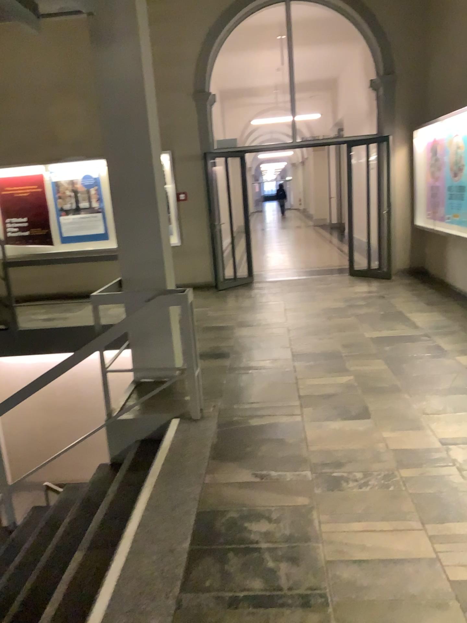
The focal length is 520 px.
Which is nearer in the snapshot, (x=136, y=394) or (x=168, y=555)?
(x=168, y=555)

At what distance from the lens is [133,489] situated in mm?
3053

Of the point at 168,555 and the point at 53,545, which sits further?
the point at 53,545

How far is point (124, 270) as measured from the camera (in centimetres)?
421

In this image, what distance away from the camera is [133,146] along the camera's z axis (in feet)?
13.1

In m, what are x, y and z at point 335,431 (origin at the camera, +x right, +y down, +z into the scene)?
(0.65, 0.79, 3.25)

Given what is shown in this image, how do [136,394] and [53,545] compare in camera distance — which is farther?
[136,394]

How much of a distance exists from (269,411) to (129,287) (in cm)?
154

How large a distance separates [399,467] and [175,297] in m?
1.83

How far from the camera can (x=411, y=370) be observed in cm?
417

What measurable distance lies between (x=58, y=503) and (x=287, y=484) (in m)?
1.75

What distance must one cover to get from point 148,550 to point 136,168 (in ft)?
9.20

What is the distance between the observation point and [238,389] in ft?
13.3

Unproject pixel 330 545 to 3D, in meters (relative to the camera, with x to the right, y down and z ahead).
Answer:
(0.42, 1.02, 2.21)

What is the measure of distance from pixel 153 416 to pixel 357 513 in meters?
1.78

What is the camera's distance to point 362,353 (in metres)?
4.65

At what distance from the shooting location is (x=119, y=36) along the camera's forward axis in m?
3.82

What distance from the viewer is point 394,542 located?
2197 millimetres

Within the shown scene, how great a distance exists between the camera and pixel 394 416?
3385mm

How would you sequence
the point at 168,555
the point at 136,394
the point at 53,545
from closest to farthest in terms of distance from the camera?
the point at 168,555 → the point at 53,545 → the point at 136,394

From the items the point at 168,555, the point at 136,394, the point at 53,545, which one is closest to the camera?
the point at 168,555

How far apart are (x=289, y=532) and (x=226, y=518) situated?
1.04 ft

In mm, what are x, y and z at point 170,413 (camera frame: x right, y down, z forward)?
(-448, 785, 3736)
